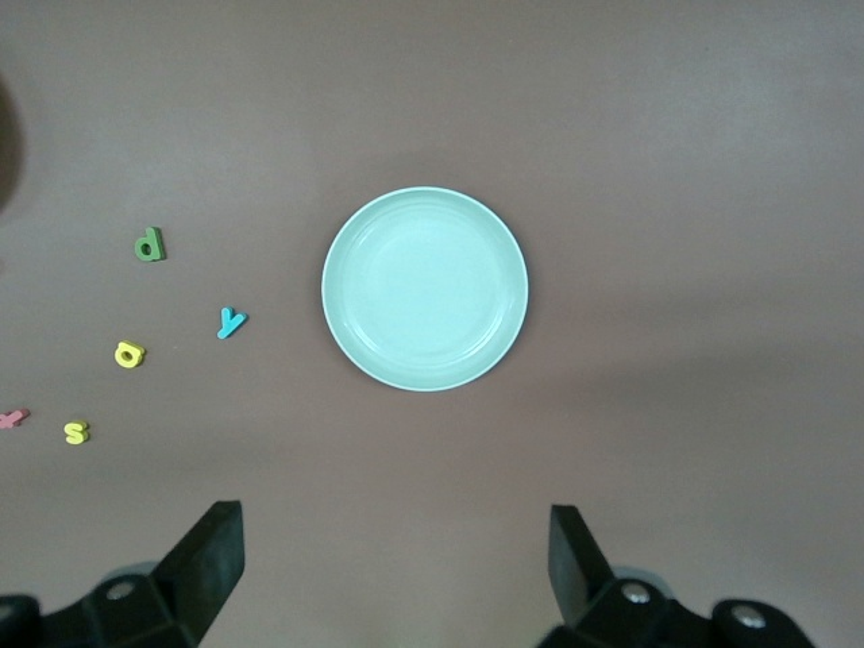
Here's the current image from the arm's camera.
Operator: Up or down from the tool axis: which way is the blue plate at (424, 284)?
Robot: Up
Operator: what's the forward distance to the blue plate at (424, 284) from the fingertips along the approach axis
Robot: About 14.5 in
